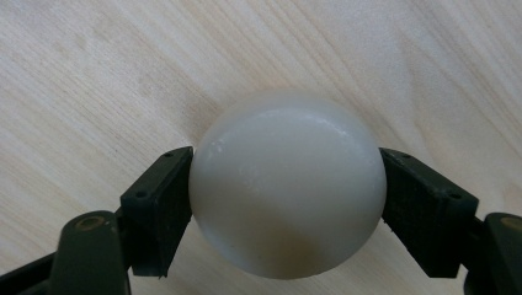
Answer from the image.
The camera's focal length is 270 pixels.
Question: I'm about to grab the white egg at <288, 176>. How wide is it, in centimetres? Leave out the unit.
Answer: 6.0

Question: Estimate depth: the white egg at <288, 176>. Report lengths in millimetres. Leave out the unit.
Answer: 78

